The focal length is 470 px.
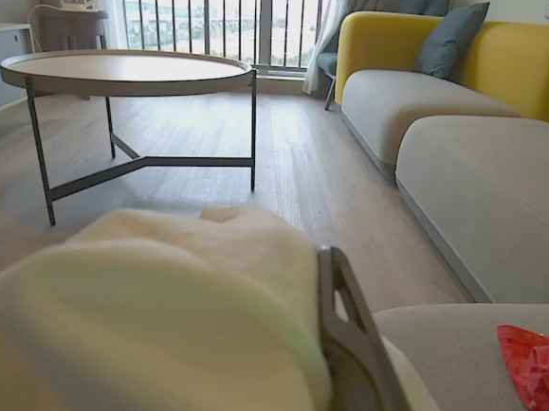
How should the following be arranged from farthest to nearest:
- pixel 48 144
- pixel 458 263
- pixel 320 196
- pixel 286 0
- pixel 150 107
pixel 286 0 → pixel 150 107 → pixel 48 144 → pixel 320 196 → pixel 458 263

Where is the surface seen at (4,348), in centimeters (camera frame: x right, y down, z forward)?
(-55.2, 29.4, 100.6)

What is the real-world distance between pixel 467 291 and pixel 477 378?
0.838 m

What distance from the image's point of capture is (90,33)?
316.4 centimetres

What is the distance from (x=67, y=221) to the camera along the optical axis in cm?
154.1

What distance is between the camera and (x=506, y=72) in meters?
1.935

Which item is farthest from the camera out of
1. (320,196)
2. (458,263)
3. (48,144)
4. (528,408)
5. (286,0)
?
(286,0)

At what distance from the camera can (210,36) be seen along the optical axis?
3748mm

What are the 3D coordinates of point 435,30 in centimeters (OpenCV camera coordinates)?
(91.2, -99.0, 257.1)

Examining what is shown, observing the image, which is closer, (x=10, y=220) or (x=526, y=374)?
(x=526, y=374)

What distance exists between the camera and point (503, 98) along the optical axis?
6.380ft

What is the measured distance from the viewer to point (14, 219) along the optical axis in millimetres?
1554

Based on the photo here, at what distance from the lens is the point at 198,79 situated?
138.4cm

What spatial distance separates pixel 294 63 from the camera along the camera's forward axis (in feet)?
12.623

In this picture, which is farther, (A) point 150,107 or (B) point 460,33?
(A) point 150,107

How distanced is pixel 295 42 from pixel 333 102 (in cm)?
85.9

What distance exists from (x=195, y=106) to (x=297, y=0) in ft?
4.402

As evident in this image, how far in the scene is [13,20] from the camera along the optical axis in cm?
302.0

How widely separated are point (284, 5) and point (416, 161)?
266.2 cm

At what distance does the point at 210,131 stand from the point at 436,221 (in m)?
1.572

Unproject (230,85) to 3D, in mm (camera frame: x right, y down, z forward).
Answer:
(-135, -375, 1473)

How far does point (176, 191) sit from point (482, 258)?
3.709 ft

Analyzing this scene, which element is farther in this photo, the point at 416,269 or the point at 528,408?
the point at 416,269
